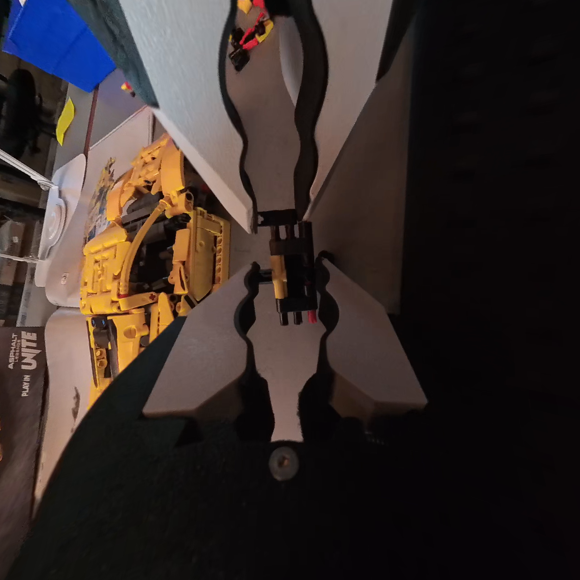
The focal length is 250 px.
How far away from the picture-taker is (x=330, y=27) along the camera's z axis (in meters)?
0.067

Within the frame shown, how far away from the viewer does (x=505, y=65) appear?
4.14 inches

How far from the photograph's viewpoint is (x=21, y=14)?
31.5 cm

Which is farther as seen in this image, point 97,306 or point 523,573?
point 97,306

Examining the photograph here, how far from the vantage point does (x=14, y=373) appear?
14.55 inches

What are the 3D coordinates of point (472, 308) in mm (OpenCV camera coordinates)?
(74, 8, 104)

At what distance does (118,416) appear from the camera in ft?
0.204

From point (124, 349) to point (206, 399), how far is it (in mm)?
138

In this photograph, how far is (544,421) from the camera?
0.089 m

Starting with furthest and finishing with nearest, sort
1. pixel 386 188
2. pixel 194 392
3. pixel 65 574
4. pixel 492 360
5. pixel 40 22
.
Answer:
pixel 40 22, pixel 386 188, pixel 492 360, pixel 194 392, pixel 65 574

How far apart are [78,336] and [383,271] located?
0.365 meters

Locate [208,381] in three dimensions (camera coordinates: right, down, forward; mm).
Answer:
(-22, 25, 70)

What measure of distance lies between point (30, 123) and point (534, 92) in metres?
2.676

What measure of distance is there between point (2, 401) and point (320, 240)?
1.625 feet

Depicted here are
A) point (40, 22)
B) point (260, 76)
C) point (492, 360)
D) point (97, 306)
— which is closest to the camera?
point (492, 360)

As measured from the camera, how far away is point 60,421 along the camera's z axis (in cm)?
34.3

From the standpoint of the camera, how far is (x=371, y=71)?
0.259 ft

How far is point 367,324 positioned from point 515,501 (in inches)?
2.04

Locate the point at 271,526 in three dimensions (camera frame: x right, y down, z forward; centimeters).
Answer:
(-0.3, 3.9, 4.3)

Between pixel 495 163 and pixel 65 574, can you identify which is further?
pixel 495 163

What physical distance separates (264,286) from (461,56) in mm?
161

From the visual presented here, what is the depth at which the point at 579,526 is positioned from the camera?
0.082 m

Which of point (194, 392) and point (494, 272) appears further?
point (494, 272)
